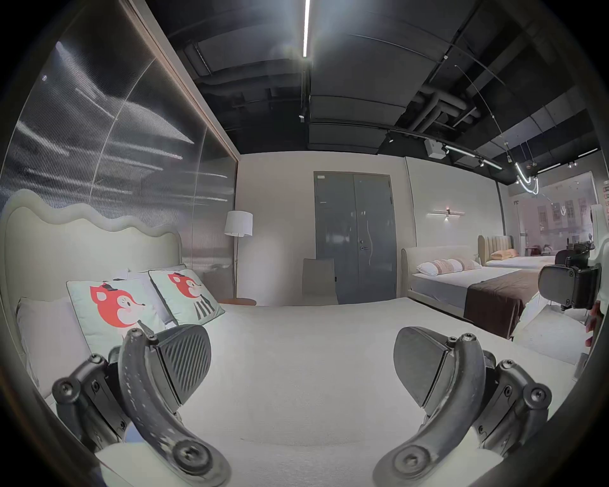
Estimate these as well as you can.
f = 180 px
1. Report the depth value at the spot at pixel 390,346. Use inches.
24.8 inches
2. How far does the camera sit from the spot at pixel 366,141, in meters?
2.681 meters
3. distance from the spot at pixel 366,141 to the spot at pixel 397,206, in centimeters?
129.5 centimeters
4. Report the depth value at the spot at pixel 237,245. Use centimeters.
283.4 centimeters
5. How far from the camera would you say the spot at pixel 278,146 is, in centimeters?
301.9 centimeters
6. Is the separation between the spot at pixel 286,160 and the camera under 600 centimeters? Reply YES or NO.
YES
